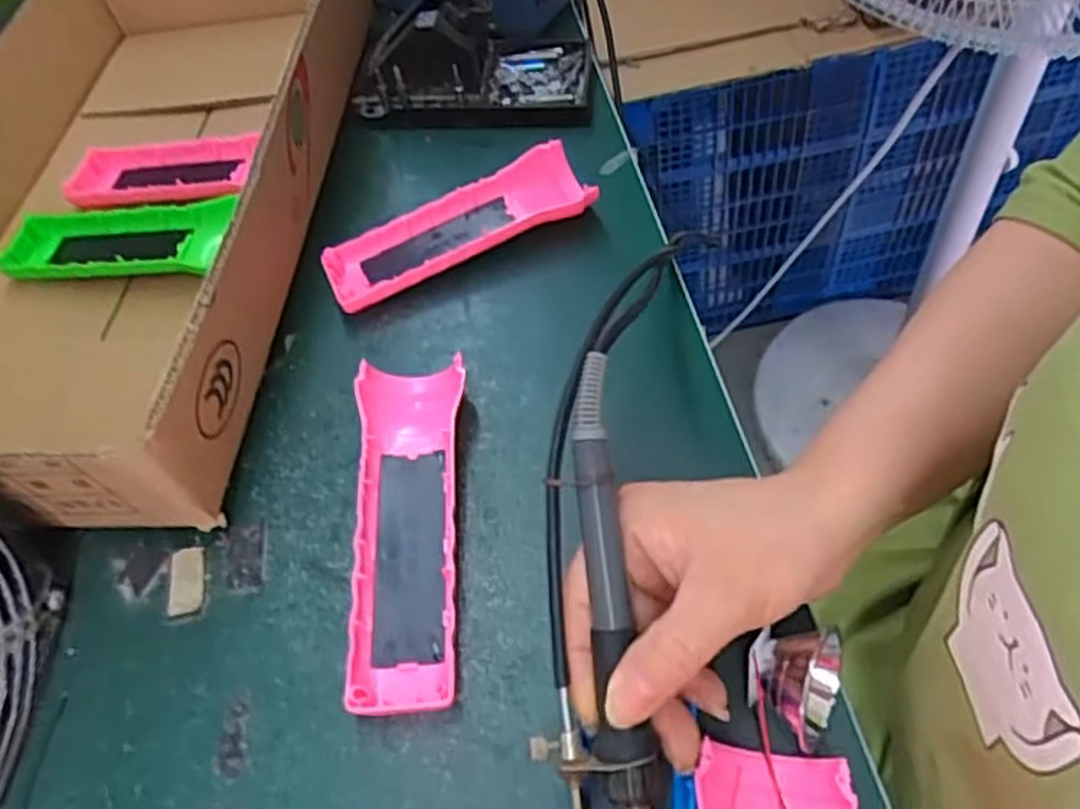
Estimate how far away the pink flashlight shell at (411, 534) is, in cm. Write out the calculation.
Endpoints: (409, 375), (400, 715)
Actual span ≈ 15.0 cm
Span in the image = √((409 − 400)² + (715 − 375)²) = 340 px
Focal length ≈ 810 px
Distance from the camera = focal length × actual span ÷ span in the image = 810 × 15.0 ÷ 340 = 35.7 cm
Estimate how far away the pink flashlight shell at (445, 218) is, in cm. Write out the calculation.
Endpoints: (328, 281), (575, 173)
Actual span ≈ 15.4 cm
Span in the image = √((575 − 328)² + (281 − 173)²) = 270 px
Distance from the camera = focal length × actual span ÷ span in the image = 810 × 15.4 ÷ 270 = 46.2 cm
